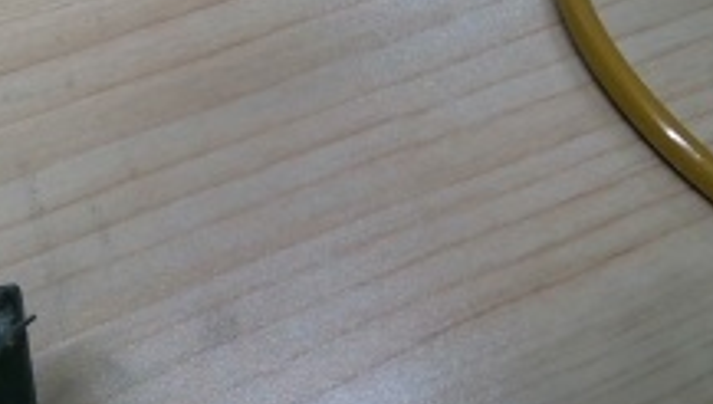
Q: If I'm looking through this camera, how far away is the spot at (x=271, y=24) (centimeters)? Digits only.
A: 17.1
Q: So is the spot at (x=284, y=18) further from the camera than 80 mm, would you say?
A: Yes.
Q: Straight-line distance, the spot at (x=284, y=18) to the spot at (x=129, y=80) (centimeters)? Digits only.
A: 3.9
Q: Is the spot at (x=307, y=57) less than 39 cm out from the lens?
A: Yes.
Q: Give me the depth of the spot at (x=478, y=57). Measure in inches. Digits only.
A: 6.7
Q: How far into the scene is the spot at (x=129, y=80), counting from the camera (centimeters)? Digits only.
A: 16.1
